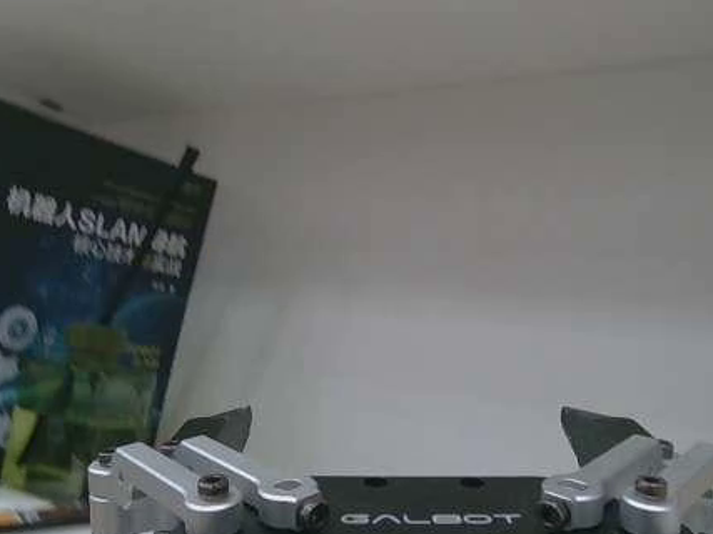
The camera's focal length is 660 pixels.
What's the distance to the surface at column 506, row 413 from the camera position?
A: 41 cm B: 24 cm
Answer: A: 41 cm
Looking at this photo, what's the depth of the surface at column 204, row 164?
A: 60 cm B: 38 cm C: 25 cm
Answer: A: 60 cm
Any idea how far the surface at column 227, row 22 is from the surface at column 311, row 266?
A: 33 cm B: 19 cm
Answer: B: 19 cm
Less than 20 cm between the lens and the surface at column 311, row 266?
A: No B: Yes
Answer: A: No
Can you see whether the surface at column 498, row 411 or the surface at column 142, row 120 is farther from the camera?
A: the surface at column 142, row 120 B: the surface at column 498, row 411
Answer: A: the surface at column 142, row 120
